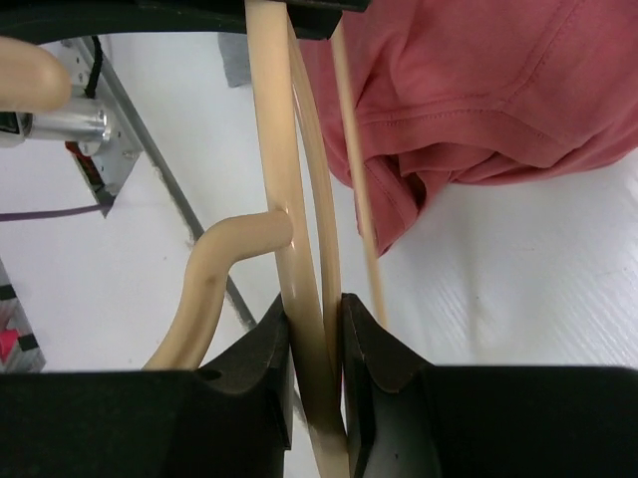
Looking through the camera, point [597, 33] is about 16.6 centimetres away.
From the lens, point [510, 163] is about 21.8 centimetres away.
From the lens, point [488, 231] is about 25.1 centimetres away.
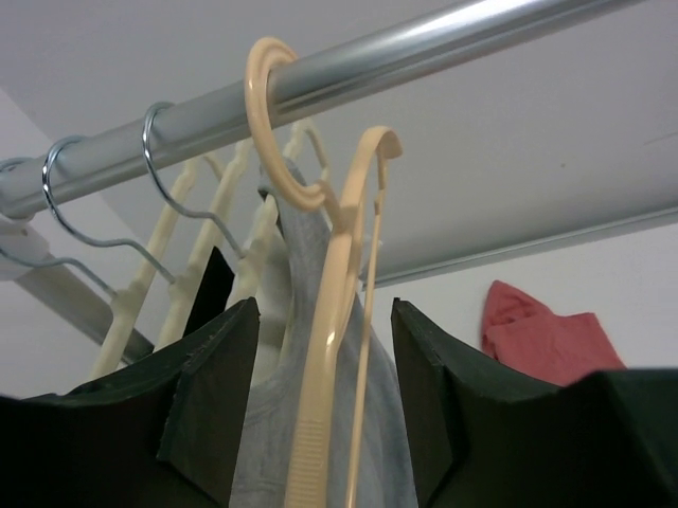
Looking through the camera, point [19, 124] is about 64.7 centimetres away.
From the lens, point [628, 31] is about 58.7 centimetres away.
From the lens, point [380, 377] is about 38.6 centimetres away.
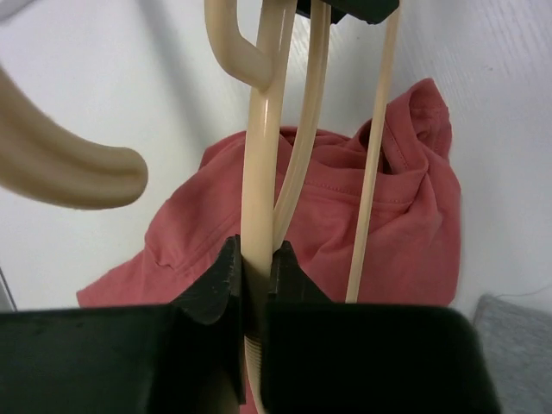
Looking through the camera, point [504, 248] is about 24.9 centimetres away.
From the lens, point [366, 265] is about 22.0 centimetres away.
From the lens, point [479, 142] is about 24.6 centimetres away.
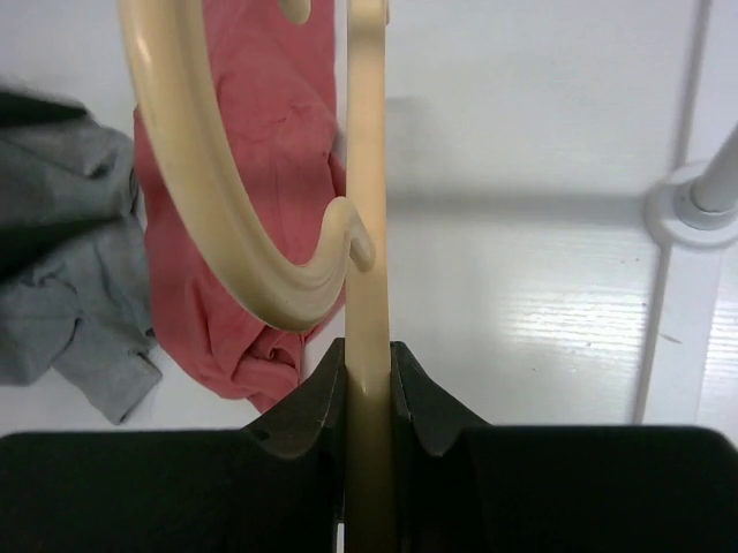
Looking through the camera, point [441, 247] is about 36.1 centimetres away.
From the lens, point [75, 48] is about 54.5 centimetres away.
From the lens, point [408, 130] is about 38.6 centimetres away.
